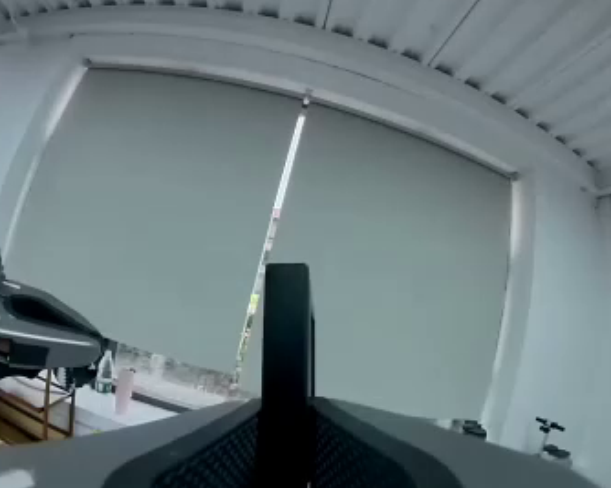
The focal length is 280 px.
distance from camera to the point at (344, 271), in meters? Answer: ~1.644 m
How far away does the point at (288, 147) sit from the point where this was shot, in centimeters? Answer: ~173.4 cm
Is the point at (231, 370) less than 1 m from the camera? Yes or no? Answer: no
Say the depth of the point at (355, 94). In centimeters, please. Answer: ~172.1 cm
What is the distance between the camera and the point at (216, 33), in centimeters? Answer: ~155.8 cm
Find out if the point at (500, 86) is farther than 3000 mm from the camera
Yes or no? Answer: no
